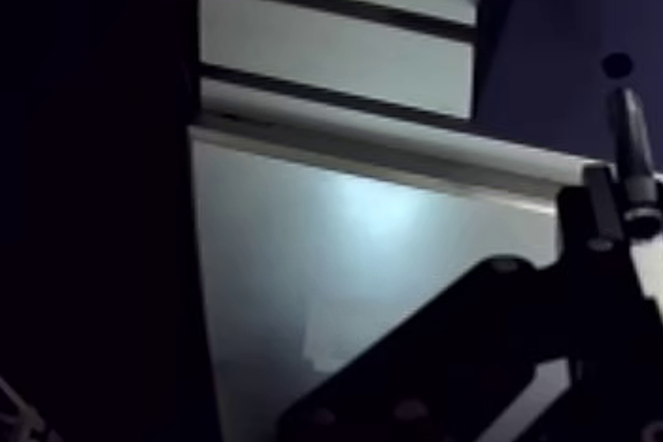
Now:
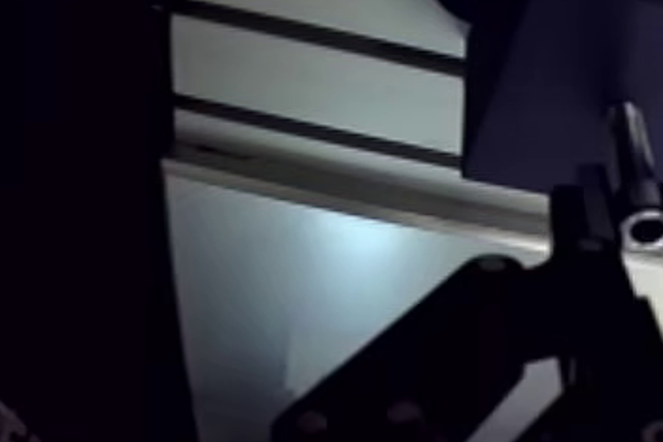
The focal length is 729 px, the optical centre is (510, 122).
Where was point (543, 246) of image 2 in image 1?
[551, 209]
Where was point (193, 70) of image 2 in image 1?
[220, 40]
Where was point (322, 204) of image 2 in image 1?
[338, 167]
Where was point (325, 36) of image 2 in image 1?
[344, 6]
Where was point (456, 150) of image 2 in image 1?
[466, 114]
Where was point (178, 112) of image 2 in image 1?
[204, 81]
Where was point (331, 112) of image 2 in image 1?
[349, 78]
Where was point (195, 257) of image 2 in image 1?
[219, 223]
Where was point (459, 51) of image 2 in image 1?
[470, 19]
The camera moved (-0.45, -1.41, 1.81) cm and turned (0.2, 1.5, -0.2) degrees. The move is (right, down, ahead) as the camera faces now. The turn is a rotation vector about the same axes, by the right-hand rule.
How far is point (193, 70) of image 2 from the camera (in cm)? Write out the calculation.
In image 1: (220, 40)
Lens distortion: too large to triangulate
Depth: about 27.5 cm
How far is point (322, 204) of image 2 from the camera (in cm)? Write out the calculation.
In image 1: (338, 167)
Lens distortion: small
Without the rotation = (338, 167) rotated by (-0.2, -1.5, 0.2) degrees = (318, 169)
Parallax in y = 169 - 204 = -35 px
Pixels from centre = 169 - 122 = 47 px
Depth = (focal length * move down - pixels from centre * move ahead) / parallax = (729 * (-1.41) - 47 * 1.81) / (-35) = (-1027.89 - 85.07) / (-35) = -1112.96 / (-35) = 31.8 cm
